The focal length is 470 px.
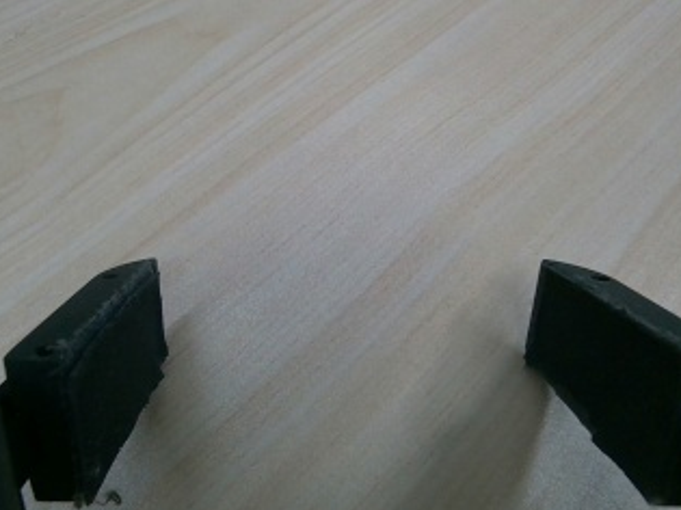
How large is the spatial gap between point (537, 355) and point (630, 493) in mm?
31

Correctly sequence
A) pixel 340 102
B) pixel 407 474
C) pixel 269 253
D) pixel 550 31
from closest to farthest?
pixel 407 474 < pixel 269 253 < pixel 340 102 < pixel 550 31

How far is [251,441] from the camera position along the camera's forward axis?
96 millimetres

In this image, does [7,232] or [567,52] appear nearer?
[7,232]

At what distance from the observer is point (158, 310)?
0.085 metres

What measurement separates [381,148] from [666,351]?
8.7cm

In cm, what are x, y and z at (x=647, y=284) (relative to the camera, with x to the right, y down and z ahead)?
(7.5, 0.7, 12.0)

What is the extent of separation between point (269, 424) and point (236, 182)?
0.208 ft

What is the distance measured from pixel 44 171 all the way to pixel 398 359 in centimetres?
10.7

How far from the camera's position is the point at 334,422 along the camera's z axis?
0.099 meters

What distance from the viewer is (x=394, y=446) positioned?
0.098 meters

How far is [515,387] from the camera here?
105mm

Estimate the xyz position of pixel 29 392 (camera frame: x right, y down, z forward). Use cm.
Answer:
(-4.0, 1.8, 5.7)

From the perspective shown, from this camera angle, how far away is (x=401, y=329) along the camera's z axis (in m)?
0.110

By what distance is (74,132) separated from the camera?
0.130 metres

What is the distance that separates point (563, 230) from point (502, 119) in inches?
1.53

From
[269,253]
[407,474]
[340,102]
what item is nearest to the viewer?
[407,474]

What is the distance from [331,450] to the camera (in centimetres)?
9.6

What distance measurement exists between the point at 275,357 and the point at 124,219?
0.178 ft

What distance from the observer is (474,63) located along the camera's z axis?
15.3 cm

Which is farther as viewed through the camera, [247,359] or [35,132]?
[35,132]

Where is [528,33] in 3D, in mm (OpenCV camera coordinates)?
(63, -74, 162)

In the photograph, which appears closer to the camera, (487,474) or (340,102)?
(487,474)
